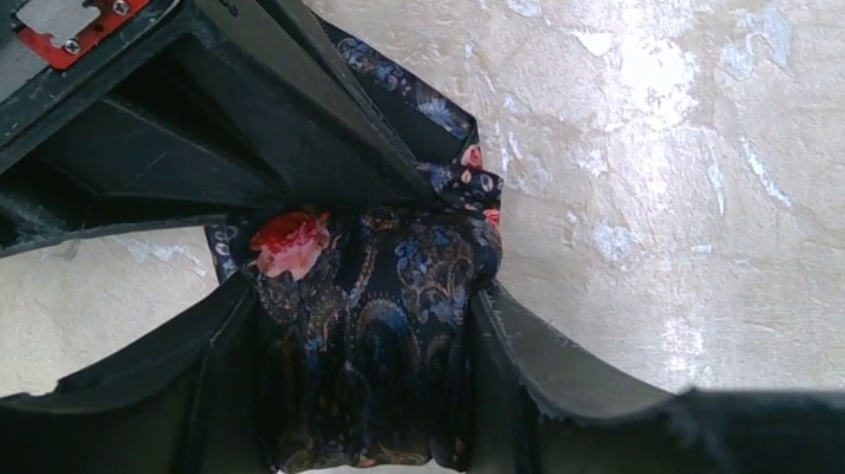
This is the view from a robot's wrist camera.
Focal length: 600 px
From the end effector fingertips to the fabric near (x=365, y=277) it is 2.3 centimetres.
